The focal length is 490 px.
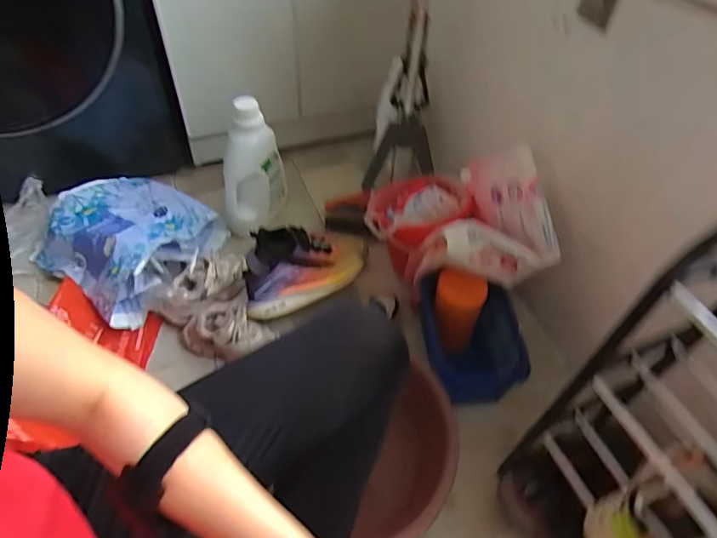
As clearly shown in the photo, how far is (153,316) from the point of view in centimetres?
91.5

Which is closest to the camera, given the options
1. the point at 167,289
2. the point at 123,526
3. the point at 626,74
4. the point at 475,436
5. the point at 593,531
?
the point at 123,526

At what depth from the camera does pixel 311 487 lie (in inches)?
19.24

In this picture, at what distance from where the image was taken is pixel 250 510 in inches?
13.78

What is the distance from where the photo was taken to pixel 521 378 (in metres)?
0.77

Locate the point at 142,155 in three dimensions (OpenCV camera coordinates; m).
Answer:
(-0.535, -0.281, 1.218)

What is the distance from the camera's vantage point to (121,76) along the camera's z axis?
1.05 m

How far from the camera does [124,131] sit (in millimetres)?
1172

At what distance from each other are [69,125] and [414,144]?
0.82 metres

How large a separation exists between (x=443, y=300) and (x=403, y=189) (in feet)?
1.03

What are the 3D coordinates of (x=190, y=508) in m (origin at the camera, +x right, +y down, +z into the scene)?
(-0.118, 0.168, 0.346)

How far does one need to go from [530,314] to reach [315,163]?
74.8 centimetres

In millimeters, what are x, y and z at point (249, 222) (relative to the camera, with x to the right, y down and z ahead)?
(-244, -104, 1104)

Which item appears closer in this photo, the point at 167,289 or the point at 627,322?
the point at 627,322

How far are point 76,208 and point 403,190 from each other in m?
0.68

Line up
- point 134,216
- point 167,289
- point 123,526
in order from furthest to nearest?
point 134,216
point 167,289
point 123,526

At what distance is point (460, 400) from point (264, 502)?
0.55 meters

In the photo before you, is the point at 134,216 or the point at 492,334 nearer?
the point at 492,334

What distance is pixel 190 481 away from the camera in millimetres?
344

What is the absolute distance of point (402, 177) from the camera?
107.5 centimetres

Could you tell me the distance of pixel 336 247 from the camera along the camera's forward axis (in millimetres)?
1005

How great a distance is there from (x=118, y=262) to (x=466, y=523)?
28.75 inches

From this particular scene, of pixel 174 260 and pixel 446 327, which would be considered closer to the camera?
pixel 446 327
